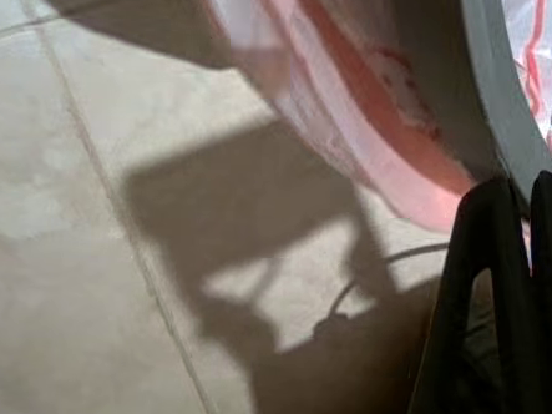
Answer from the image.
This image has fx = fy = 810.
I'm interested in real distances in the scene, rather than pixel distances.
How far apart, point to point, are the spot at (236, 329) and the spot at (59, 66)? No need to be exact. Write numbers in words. twenty centimetres
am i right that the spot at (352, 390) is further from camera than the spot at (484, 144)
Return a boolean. true
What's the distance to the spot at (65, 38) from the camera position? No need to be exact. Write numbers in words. forty-two centimetres
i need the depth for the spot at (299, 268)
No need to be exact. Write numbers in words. fifty-four centimetres
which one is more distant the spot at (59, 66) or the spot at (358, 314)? the spot at (358, 314)
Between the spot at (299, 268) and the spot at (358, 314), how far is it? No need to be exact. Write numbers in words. seven centimetres
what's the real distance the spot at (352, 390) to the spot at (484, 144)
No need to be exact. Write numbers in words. fifty centimetres
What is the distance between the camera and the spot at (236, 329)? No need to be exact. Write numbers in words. fifty-four centimetres
